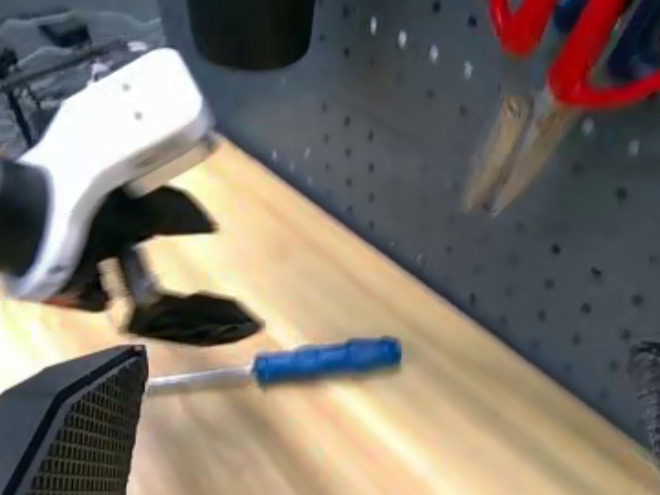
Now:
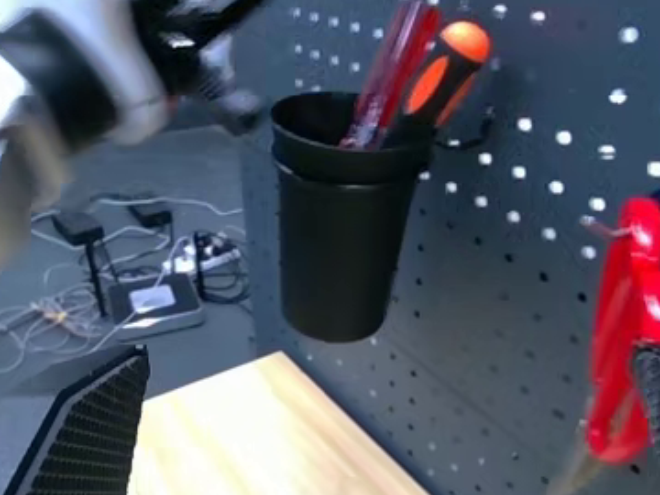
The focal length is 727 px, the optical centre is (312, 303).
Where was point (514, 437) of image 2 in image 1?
[454, 166]
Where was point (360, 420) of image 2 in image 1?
[298, 187]
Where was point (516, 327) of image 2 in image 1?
[450, 38]
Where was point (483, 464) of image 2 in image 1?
[424, 204]
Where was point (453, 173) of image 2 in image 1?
out of view
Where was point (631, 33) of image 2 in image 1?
out of view
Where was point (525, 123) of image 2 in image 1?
out of view
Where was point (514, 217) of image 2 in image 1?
out of view
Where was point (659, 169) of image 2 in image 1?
out of view
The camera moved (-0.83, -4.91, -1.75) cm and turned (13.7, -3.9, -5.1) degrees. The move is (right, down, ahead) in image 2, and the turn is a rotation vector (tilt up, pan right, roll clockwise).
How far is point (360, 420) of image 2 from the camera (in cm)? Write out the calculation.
In image 1: (298, 187)
Lens distortion: small
Without the rotation = (298, 187) rotated by (-13.7, 3.9, 5.1) degrees = (350, 363)
Disparity in y = 363 - 420 = -57 px
Pixels from centre = 363 - 303 = 60 px
Depth = (focal length * move down - pixels from centre * move ahead) / disparity = (727 * (-4.91) - 60 * (-1.75)) / (-57) = (-3569.57 - (-105)) / (-57) = -3464.57 / (-57) = 60.8 cm
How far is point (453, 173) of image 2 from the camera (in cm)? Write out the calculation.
In image 1: out of view, so can't triangulate
Estimated depth ≈ 39.3 cm
